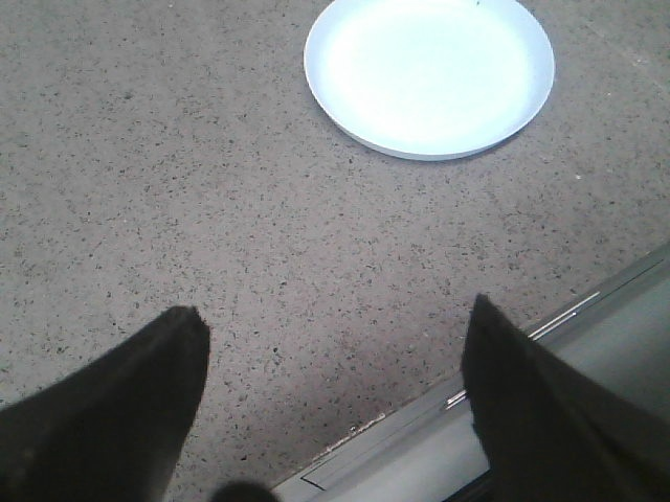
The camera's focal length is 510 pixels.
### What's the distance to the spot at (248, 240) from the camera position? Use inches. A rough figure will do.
13 in

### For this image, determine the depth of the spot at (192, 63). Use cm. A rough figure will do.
41 cm

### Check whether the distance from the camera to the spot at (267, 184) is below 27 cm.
No

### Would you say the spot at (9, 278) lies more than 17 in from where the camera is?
No

